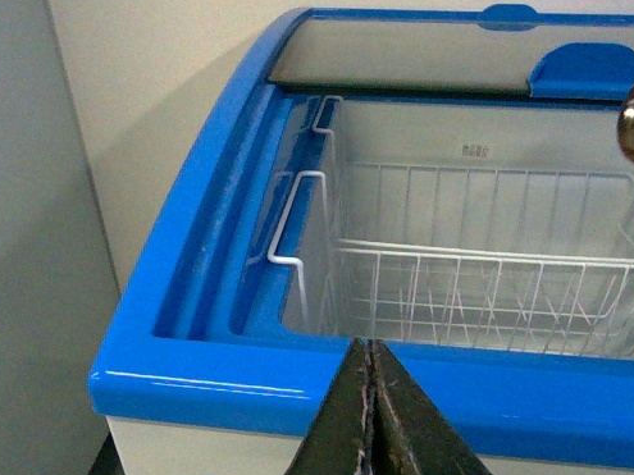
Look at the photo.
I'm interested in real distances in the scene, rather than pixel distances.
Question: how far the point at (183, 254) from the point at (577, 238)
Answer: That's roughly 64.7 centimetres.

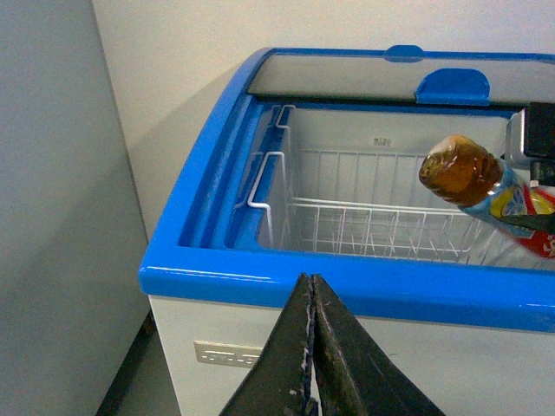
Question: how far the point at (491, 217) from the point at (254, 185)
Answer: That's roughly 23.7 centimetres.

